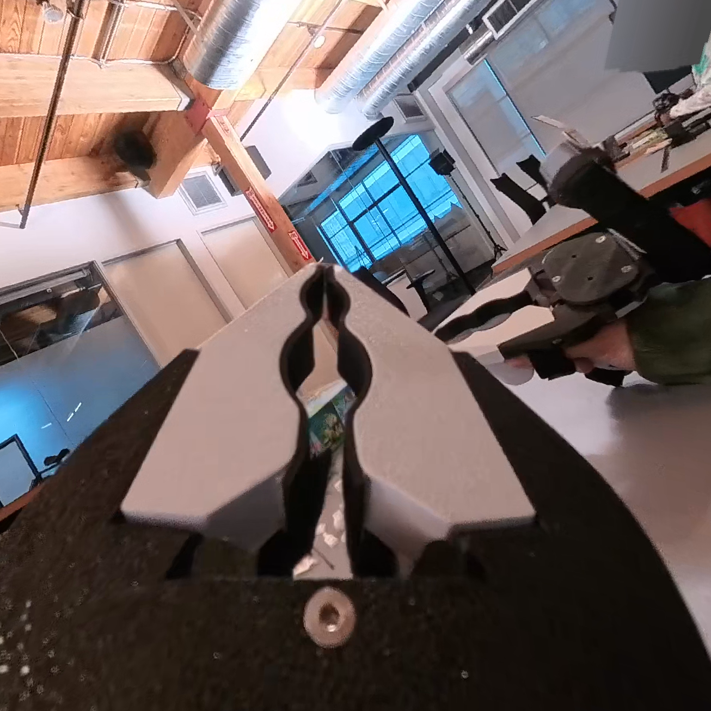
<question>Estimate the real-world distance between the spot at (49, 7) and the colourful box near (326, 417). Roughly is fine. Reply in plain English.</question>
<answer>It's about 3202 mm.</answer>
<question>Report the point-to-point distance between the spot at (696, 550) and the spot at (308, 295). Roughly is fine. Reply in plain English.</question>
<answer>Looks like 214 mm.</answer>
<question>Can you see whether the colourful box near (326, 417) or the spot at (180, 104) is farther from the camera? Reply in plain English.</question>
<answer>The spot at (180, 104) is the farther one.</answer>
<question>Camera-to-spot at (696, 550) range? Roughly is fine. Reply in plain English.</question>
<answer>About 215 mm.</answer>
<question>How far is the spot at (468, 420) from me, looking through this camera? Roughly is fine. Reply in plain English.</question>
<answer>The spot at (468, 420) sits about 83 mm away.</answer>
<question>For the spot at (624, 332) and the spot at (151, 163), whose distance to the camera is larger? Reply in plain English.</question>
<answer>The spot at (151, 163) is the more distant one.</answer>
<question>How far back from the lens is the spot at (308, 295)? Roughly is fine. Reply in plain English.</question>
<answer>About 116 mm from the camera.</answer>
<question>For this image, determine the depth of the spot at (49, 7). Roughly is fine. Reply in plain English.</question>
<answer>About 2252 mm from the camera.</answer>
